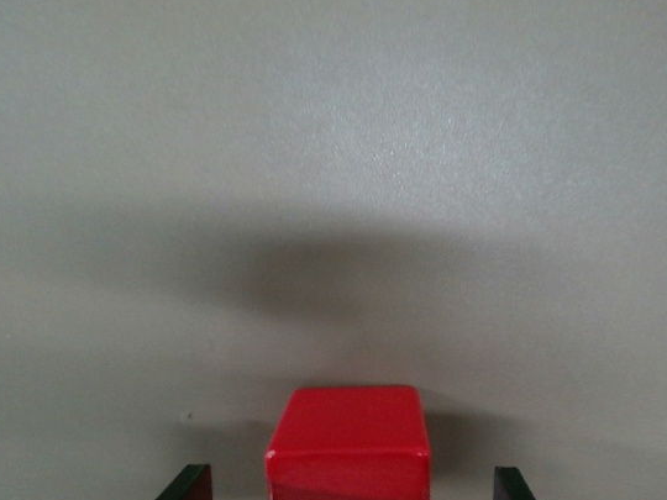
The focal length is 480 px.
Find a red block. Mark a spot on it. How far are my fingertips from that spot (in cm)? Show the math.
Where the fingertips would meet: pixel (354, 477), depth: about 16.4 cm
Red block: pixel (348, 451), depth: about 13.0 cm
Ahead = object depth - fingertip depth = 13.0 - 16.4 = -3.4 cm
Right of the fingertips: about 0.1 cm
Down from the fingertips: about -2.0 cm
Total distance = sqrt(ahead^2 + right^2 + down^2) = sqrt((-3.4)^2 + 0.1^2 + (-2.0)^2) = 3.9 cm
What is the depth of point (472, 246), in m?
0.168
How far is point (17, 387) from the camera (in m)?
0.175
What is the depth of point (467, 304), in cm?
17.2
